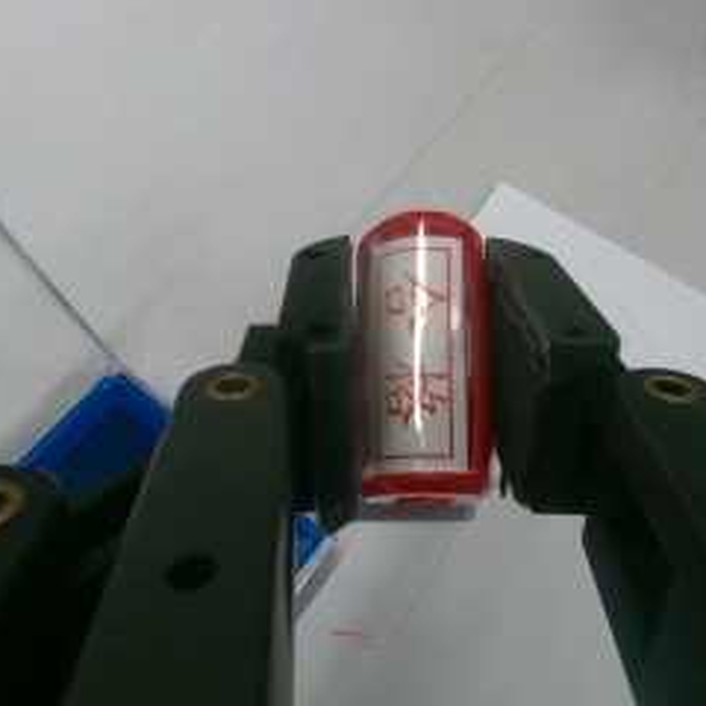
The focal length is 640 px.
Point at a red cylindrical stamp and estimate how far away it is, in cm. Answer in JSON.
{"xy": [422, 375], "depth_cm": 10.0}
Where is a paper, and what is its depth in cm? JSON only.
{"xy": [683, 330], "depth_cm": 23.7}
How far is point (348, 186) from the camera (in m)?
0.255
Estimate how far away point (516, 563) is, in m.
0.195
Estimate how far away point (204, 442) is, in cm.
6.9
